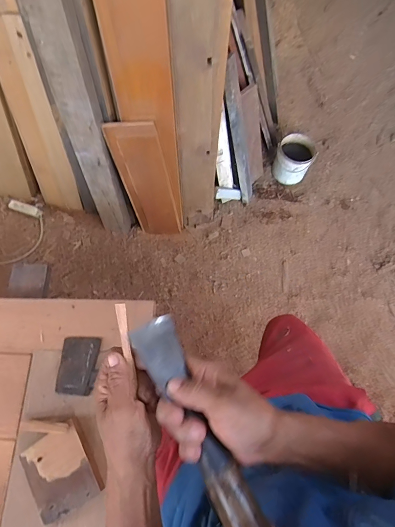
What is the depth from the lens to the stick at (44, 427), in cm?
59.7
